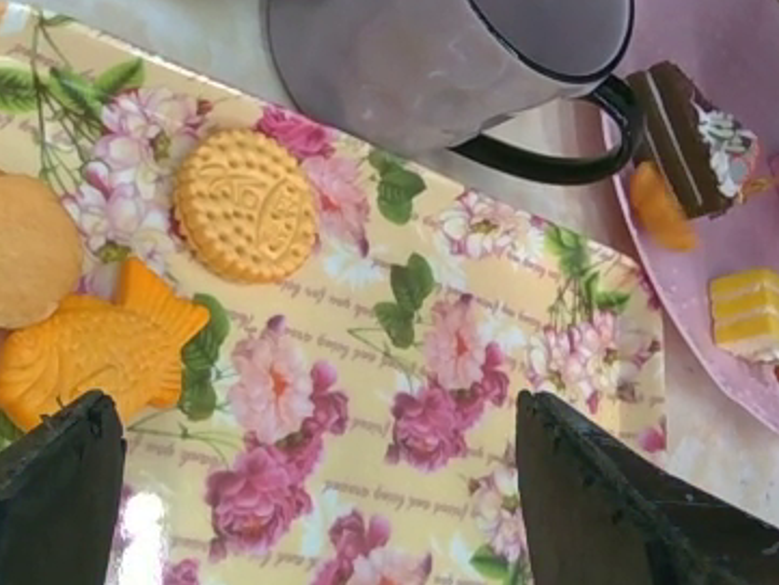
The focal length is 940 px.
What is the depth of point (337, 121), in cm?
30.9
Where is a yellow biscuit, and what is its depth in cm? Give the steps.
Position in the image: (242, 182)
Opposite edges: (246, 130), (246, 281)
Span in the image = 281 - 130 = 151 px
True span: about 4.7 cm
Depth = focal length * true span / span in the image = 940 * 4.7 / 151 = 29.3 cm
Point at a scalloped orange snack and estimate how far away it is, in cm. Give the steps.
Position in the image: (102, 348)
Opposite edges: (65, 298), (137, 416)
Span in the image = sqrt((137 - 65)^2 + (416 - 298)^2) = 138 px
True span: about 3.5 cm
Depth = focal length * true span / span in the image = 940 * 3.5 / 138 = 23.8 cm
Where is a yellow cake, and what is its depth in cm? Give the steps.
Position in the image: (775, 318)
Opposite edges: (772, 362), (777, 274)
Span in the image = sqrt((777 - 772)^2 + (362 - 274)^2) = 88 px
True span: about 4.0 cm
Depth = focal length * true span / span in the image = 940 * 4.0 / 88 = 42.7 cm
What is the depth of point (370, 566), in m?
0.291
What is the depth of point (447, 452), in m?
0.320
